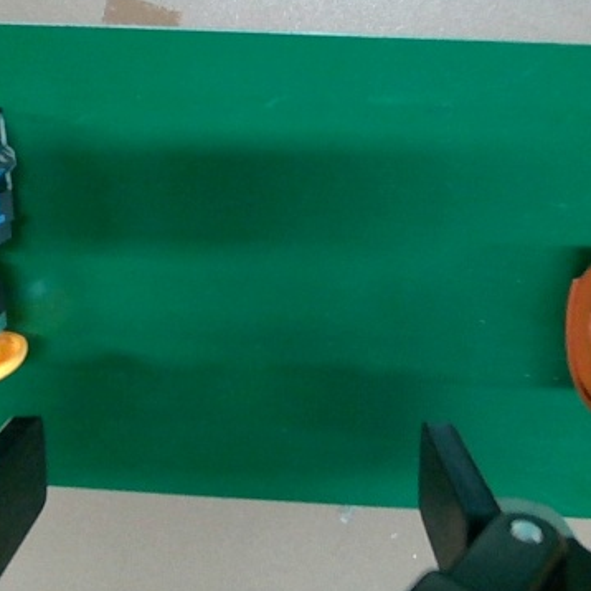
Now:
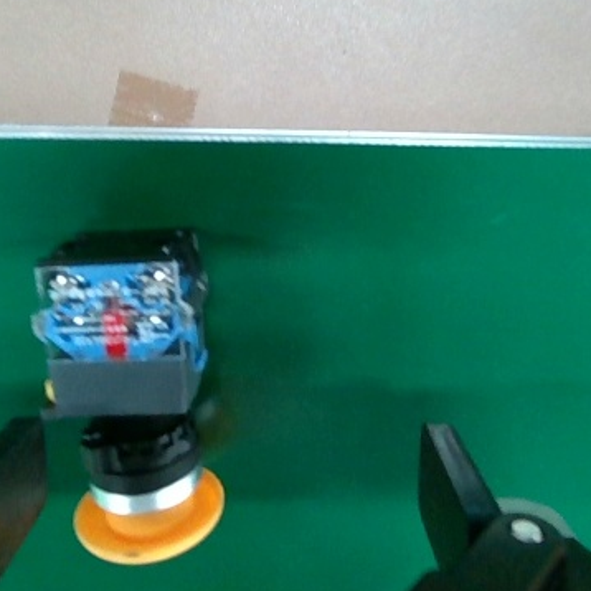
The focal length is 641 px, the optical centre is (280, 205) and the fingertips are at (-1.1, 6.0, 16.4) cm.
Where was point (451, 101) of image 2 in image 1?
[418, 25]
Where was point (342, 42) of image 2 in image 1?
out of view
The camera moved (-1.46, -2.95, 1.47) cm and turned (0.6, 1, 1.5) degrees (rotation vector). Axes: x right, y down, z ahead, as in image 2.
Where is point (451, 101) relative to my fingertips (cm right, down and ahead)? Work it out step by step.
Match in image 1: (418, 25)
Lens distortion: small
Without the rotation = (418, 25) rotated by (-0.6, -1, -1.5) degrees = (401, 29)
Shift in y = 29 - 101 = -72 px
Pixels from centre = 29 - 205 = -176 px
Depth = (focal length * move down - pixels from centre * move ahead) / shift = (641 * (-2.95) - (-176) * 1.47) / (-72) = (-1890.95 - (-258.72)) / (-72) = -1632.23 / (-72) = 22.7 cm
Right of the camera = (x - centre x) * depth / focal length = (451 - 280) * 22.7 / 641 = 6.1 cm
Down from the camera = (y - centre y) * depth / focal length = (101 - 205) * 22.7 / 641 = -3.7 cm
From the fingertips = (right, down, depth) - fingertips = (6.1, -3.7, 22.7) - (-1.1, 6.0, 16.4) = (7.2, -9.7, 6.3) cm
Between the fingers? no
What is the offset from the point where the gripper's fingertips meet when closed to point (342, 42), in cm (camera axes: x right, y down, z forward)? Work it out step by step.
Match in image 1: out of view, so can't triangulate
Depth by eye: about 22.4 cm
Right of the camera = (x - centre x) * depth / focal length = (342 - 280) * 22.4 / 641 = 2.2 cm
Down from the camera = (y - centre y) * depth / focal length = (42 - 205) * 22.4 / 641 = -5.7 cm
From the fingertips = (right, down, depth) - fingertips = (2.2, -5.7, 22.4) - (-1.1, 6.0, 16.4) = (3.3, -11.7, 6.0) cm
Between the fingers? no
